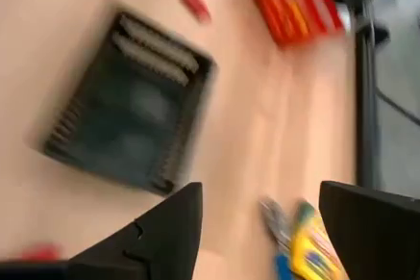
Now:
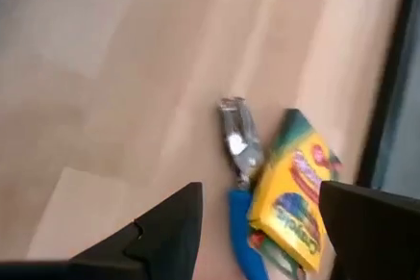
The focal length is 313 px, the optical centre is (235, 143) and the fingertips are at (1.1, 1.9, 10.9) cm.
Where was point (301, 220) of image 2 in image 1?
[323, 269]
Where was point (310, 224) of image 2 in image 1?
[329, 272]
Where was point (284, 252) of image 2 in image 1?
out of view
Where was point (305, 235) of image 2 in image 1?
[327, 279]
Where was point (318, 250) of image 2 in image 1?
out of view
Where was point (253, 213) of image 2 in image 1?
[292, 264]
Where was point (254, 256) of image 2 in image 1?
out of view
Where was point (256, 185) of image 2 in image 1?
[290, 250]
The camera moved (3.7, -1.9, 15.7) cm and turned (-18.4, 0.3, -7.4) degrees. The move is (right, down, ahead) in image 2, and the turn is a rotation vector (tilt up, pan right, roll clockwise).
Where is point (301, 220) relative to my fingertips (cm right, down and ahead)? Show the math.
Same point in image 1: (323, 269)
Lens distortion: small
Without the rotation = (323, 269) rotated by (18.4, -0.3, 7.4) degrees = (305, 172)
Shift in y = 172 - 220 = -48 px
Pixels from centre = 172 - 143 = 29 px
Depth = (focal length * move down - pixels from centre * move ahead) / shift = (313 * (-1.9) - 29 * 15.7) / (-48) = (-594.7 - 455.3) / (-48) = -1050 / (-48) = 21.9 cm
Right of the camera = (x - centre x) * depth / focal length = (301 - 235) * 21.9 / 313 = 4.6 cm
Down from the camera = (y - centre y) * depth / focal length = (220 - 143) * 21.9 / 313 = 5.4 cm
From the fingertips = (right, down, depth) - fingertips = (4.6, 5.4, 21.9) - (1.1, 1.9, 10.9) = (3.5, 3.5, 11.0) cm
Between the fingers? no
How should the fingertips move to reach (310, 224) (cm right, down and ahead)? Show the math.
Same point in image 1: (329, 272)
Lens distortion: small
Without the rotation = (329, 272) rotated by (18.4, -0.3, 7.4) degrees = (310, 175)
Shift in y = 175 - 224 = -49 px
Pixels from centre = 175 - 143 = 32 px
Depth = (focal length * move down - pixels from centre * move ahead) / shift = (313 * (-1.9) - 32 * 15.7) / (-49) = (-594.7 - 502.4) / (-49) = -1097.1 / (-49) = 22.4 cm
Right of the camera = (x - centre x) * depth / focal length = (310 - 235) * 22.4 / 313 = 5.4 cm
Down from the camera = (y - centre y) * depth / focal length = (224 - 143) * 22.4 / 313 = 5.8 cm
From the fingertips = (right, down, depth) - fingertips = (5.4, 5.8, 22.4) - (1.1, 1.9, 10.9) = (4.3, 3.9, 11.5) cm
Between the fingers? no
